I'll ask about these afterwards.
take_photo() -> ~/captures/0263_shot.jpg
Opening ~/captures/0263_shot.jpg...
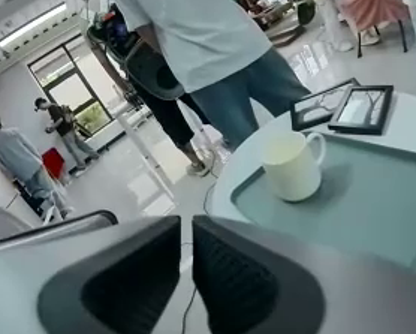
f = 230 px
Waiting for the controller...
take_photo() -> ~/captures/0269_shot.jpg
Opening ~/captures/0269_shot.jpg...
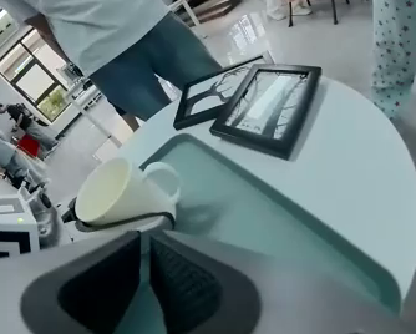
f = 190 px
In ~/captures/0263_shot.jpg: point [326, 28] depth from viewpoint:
207.5cm
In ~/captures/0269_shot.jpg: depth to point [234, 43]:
201.3cm
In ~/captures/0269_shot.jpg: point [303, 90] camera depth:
25.1cm
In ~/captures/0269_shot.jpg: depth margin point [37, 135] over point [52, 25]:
228.8cm
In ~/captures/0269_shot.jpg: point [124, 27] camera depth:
39.2cm
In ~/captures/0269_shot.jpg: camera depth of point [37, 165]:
220.2cm
